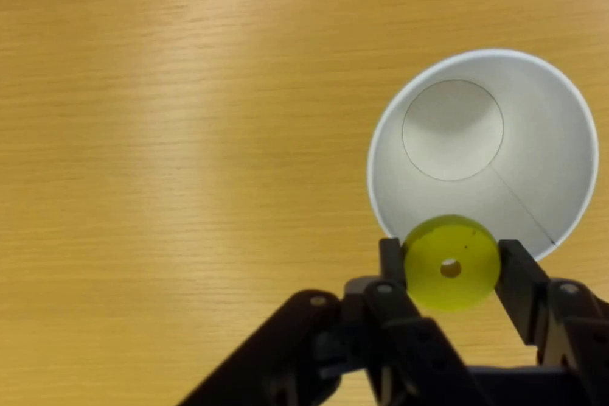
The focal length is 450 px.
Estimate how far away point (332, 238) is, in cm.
30.3
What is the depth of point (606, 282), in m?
0.30
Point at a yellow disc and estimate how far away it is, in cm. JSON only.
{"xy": [457, 292], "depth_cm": 16.0}
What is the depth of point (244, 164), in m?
0.29
